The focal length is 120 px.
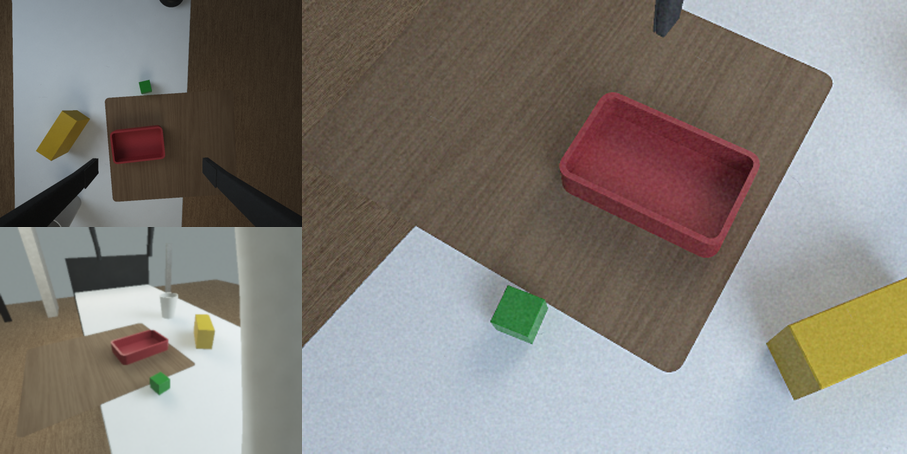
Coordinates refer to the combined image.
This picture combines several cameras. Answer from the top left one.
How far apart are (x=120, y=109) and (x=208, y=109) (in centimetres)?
30.1

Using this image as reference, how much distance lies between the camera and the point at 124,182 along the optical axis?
0.412 metres

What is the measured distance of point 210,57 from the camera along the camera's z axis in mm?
1243

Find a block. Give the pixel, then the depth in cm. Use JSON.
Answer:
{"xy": [145, 87], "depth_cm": 36.8}

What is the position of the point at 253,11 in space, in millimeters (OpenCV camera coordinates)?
(1071, -1062, 1226)

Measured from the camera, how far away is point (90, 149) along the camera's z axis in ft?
1.335

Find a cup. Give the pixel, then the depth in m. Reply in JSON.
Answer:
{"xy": [67, 214], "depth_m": 0.342}

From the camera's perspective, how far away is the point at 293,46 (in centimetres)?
124.1

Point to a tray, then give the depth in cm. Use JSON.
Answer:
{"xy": [137, 144], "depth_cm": 40.4}

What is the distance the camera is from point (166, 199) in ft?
1.360

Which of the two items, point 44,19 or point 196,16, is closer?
point 44,19

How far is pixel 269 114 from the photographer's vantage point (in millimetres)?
1267

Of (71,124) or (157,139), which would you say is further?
(157,139)

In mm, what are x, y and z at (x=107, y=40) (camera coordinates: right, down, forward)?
(-146, -243, 394)

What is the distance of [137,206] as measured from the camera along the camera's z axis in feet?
1.362

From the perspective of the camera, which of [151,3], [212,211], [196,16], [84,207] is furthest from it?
[212,211]

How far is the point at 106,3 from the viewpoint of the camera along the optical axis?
38.9 cm

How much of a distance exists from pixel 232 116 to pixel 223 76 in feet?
3.463

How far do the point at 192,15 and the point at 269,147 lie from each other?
1.622 m

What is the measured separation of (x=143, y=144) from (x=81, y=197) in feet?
0.945
